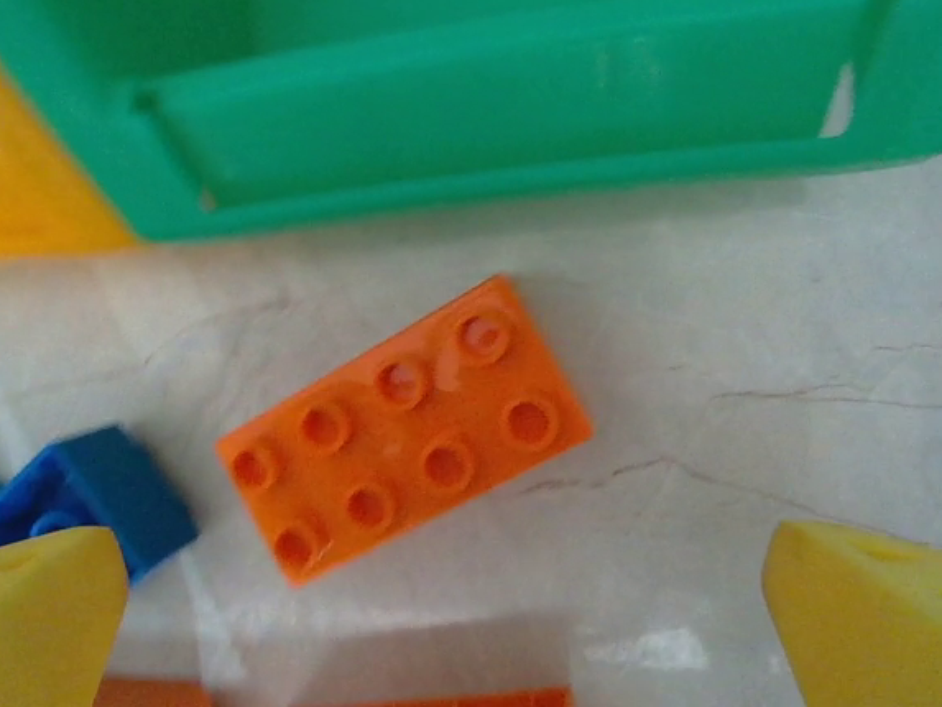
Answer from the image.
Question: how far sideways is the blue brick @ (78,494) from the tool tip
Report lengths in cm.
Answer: 7.1 centimeters left.

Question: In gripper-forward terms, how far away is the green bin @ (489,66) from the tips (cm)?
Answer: 2.0 centimeters or so.

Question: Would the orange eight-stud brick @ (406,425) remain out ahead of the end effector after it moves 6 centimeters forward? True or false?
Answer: false

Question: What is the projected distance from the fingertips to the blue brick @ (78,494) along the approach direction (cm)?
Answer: Approximately 2.9 centimeters.

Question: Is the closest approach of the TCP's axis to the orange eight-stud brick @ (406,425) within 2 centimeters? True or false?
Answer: true

